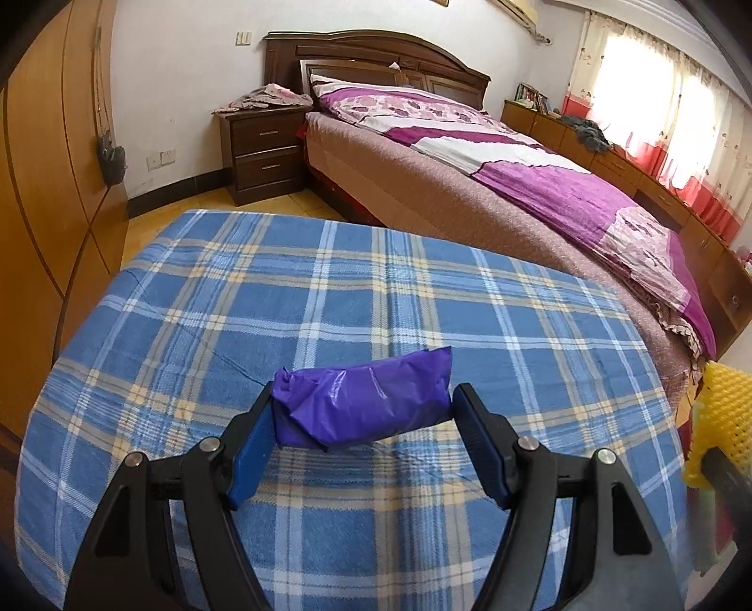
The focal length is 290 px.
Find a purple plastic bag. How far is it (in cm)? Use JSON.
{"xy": [358, 403], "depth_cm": 10.2}
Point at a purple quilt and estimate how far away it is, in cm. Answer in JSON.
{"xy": [588, 211], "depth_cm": 59.3}
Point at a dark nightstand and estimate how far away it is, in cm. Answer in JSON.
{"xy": [262, 149], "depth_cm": 123.0}
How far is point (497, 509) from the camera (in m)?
0.120
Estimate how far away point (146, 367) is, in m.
0.143
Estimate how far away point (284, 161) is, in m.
1.346
